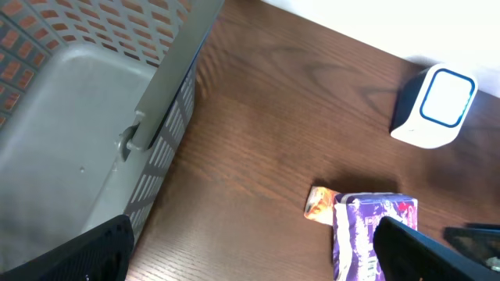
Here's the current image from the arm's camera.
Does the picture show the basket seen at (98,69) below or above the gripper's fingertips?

Above.

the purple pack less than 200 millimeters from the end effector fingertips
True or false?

False.

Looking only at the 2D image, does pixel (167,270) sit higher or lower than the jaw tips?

Lower.

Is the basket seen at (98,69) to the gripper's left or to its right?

Left.

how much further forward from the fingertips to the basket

~332 millimeters.

